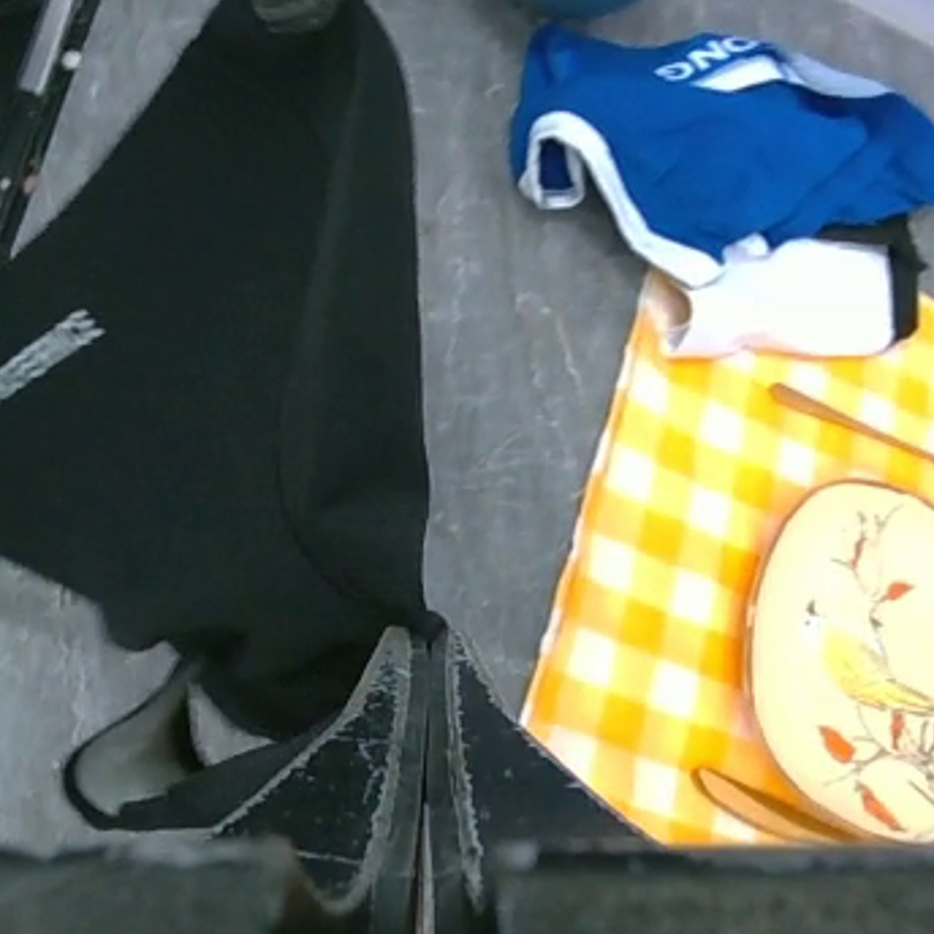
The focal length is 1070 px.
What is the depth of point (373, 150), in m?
0.161
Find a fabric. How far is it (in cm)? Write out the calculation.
Position in the image: (834, 297)
Opposite edges: (779, 247), (793, 355)
Span in pixels = √((793 - 779)² + (355 - 247)²) = 109 px
Physical span ≈ 6.6 cm
Depth = focal length · physical span / span in pixels = 1070 · 6.6 / 109 = 64.8 cm
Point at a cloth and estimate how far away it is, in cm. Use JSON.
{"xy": [718, 142], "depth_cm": 58.1}
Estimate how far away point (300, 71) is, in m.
0.166
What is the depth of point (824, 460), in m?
0.612
